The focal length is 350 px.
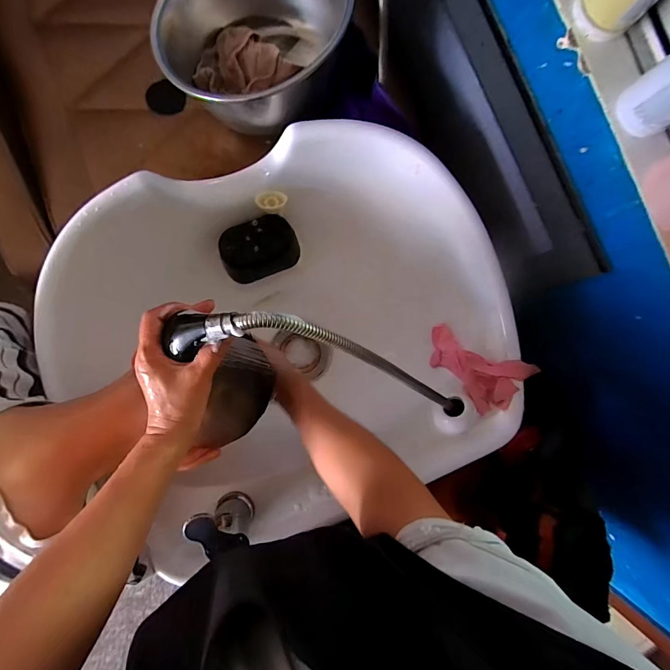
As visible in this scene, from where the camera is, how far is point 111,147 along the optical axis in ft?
1.785

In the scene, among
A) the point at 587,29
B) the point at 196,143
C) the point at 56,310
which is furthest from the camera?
the point at 196,143

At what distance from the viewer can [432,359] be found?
0.564 meters

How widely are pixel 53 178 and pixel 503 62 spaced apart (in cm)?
65.4

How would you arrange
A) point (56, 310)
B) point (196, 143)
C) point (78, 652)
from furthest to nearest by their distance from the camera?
point (196, 143) → point (56, 310) → point (78, 652)

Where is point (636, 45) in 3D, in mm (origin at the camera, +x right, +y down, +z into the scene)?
(317, -303, 366)

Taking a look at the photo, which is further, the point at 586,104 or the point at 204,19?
the point at 204,19

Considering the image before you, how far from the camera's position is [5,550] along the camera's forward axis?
325mm

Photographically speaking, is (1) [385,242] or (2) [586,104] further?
(1) [385,242]

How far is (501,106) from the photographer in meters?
0.464

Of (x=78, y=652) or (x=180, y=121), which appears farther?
(x=180, y=121)

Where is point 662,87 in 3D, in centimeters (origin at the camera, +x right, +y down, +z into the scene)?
(29.9, -22.5, 31.8)

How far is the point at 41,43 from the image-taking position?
22.34 inches

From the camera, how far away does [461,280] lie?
0.515 m

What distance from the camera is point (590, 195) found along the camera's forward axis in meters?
0.417

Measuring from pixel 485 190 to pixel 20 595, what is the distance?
0.683m

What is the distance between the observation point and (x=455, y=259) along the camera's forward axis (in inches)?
20.18

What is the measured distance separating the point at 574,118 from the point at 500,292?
212mm

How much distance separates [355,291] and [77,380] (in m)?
0.428

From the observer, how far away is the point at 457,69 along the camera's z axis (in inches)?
19.47

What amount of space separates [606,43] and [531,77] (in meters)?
0.073

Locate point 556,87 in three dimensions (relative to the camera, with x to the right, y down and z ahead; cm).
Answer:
(25.2, -28.1, 39.8)

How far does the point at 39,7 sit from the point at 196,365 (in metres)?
0.739
